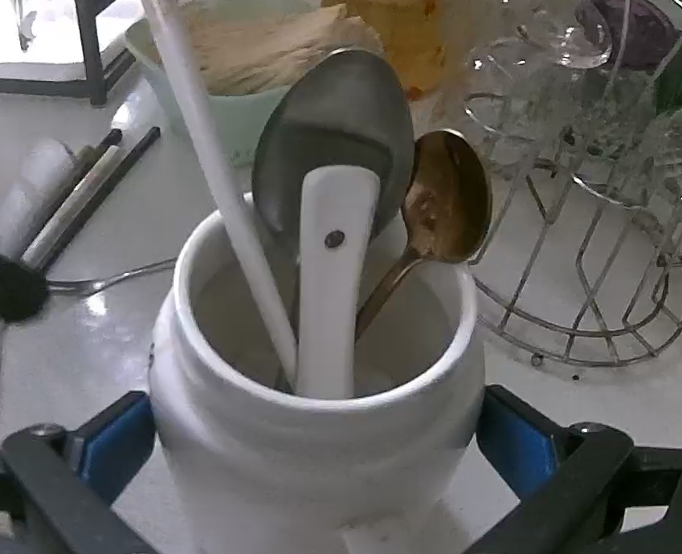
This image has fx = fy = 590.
Question: hey which is further back, the point at (x=640, y=330) or the point at (x=656, y=490)
Answer in a sentence.
Answer: That's the point at (x=640, y=330).

Question: delta depth the point at (x=530, y=357) vs the point at (x=255, y=490)? Answer in mm. Tell me briefly.
Answer: About 167 mm further away.

Question: Depth reading at the point at (x=532, y=59)? Answer in mm. Answer in a sentence.
Answer: It's 270 mm away.

Question: How far is the point at (x=150, y=276) from where the picture was taken? Answer in mm. Answer in a sentence.
Answer: I'd say 286 mm.

Question: distance the point at (x=532, y=59) and the point at (x=150, y=276)
Answer in mm. Tell me briefly.
Answer: Around 219 mm, point to point.

Question: Estimate the camera's range to the point at (x=486, y=336). Answer in mm. Answer in a sentence.
Answer: I'd say 281 mm.

